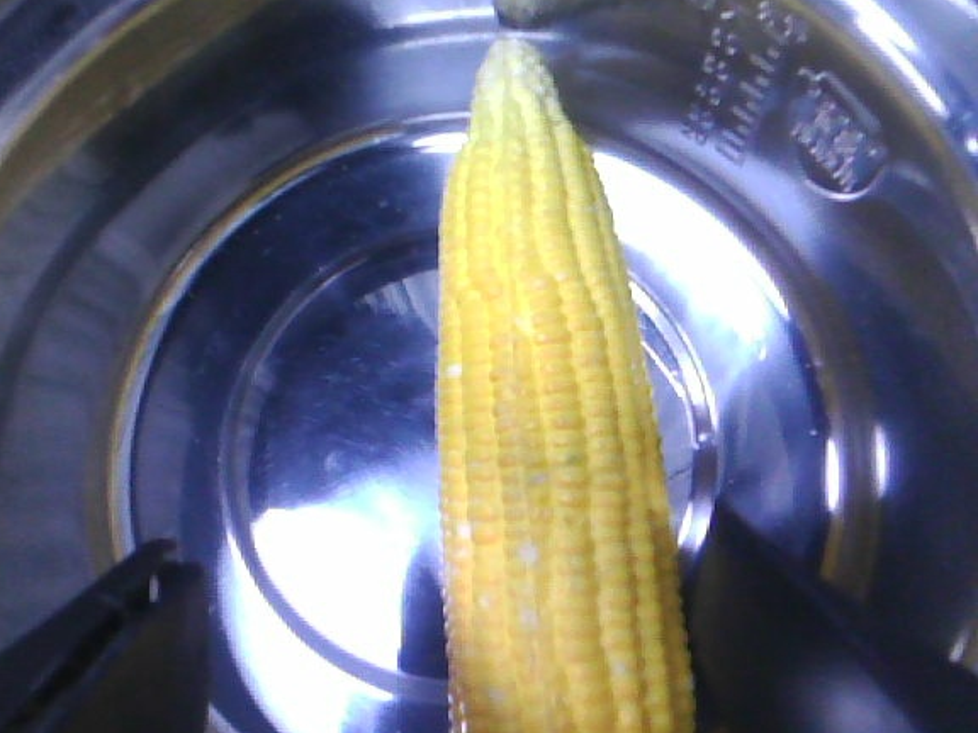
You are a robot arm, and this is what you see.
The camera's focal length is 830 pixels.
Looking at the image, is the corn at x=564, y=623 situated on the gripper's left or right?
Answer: Hmm, right.
